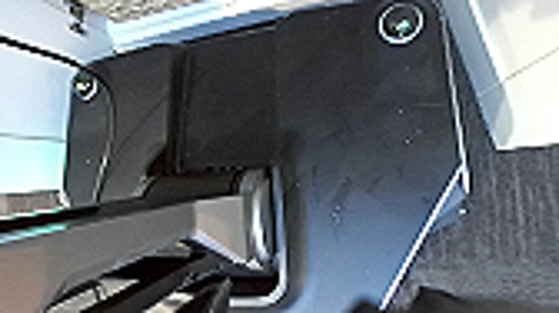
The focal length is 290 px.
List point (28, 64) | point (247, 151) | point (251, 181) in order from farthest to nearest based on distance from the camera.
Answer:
point (28, 64) > point (247, 151) > point (251, 181)

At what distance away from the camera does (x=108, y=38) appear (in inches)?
29.43

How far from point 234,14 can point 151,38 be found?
0.769ft

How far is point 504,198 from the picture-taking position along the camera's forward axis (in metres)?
0.566

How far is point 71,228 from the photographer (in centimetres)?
15.0

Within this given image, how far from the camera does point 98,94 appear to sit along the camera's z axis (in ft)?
1.734

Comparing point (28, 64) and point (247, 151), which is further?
point (28, 64)

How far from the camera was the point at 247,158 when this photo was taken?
454mm

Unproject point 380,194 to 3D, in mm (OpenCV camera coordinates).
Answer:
(139, 45, 367)

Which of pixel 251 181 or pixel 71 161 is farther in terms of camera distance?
pixel 71 161

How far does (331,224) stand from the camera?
0.379m

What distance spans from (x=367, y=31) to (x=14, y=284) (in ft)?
1.426

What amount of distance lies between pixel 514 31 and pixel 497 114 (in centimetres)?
14.0

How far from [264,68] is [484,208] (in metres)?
0.510

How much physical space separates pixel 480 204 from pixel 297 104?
44.6 centimetres

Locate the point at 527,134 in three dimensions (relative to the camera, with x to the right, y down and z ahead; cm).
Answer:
(37.5, -3.6, 42.2)

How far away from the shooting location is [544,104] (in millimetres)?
370

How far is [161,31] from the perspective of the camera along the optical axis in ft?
2.405

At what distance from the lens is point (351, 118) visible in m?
0.392

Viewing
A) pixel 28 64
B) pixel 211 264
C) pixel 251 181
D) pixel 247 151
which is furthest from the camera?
pixel 28 64

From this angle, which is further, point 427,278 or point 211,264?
point 427,278

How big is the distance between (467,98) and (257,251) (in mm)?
542

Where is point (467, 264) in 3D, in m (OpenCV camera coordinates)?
(0.394, 0.212, 0.580)
